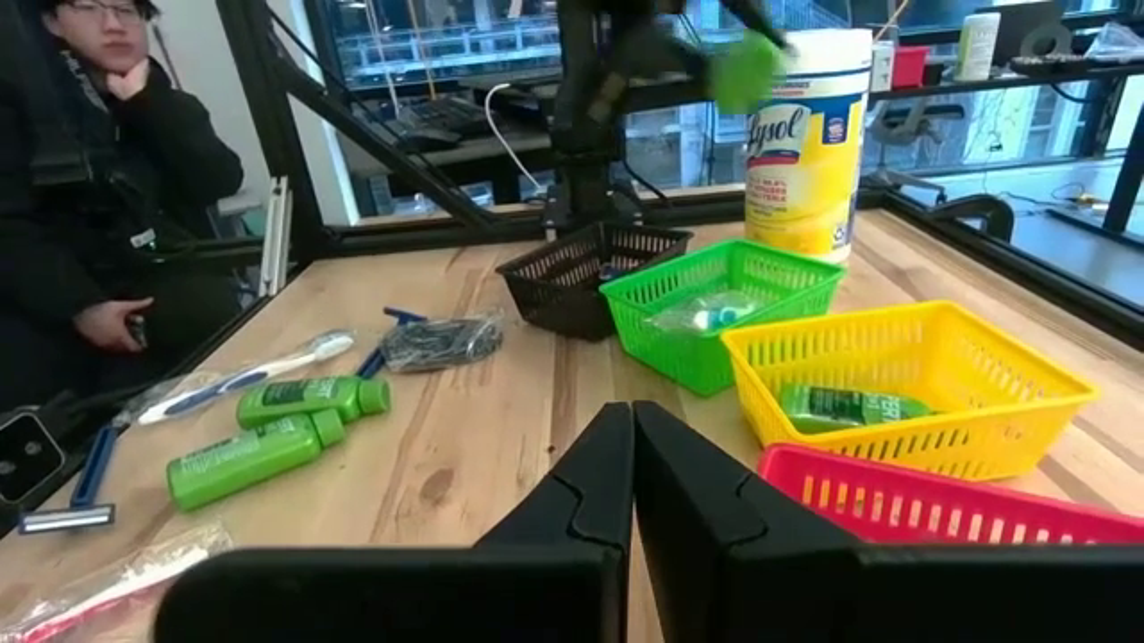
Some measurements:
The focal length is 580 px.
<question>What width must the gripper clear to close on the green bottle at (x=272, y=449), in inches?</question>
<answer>1.3</answer>
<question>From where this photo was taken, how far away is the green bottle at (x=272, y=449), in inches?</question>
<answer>14.0</answer>
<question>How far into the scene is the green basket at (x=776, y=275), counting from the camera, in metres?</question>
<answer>0.482</answer>
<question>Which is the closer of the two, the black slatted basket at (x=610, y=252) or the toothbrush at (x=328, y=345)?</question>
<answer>toothbrush</answer>
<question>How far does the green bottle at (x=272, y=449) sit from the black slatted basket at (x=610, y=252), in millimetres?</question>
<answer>376</answer>
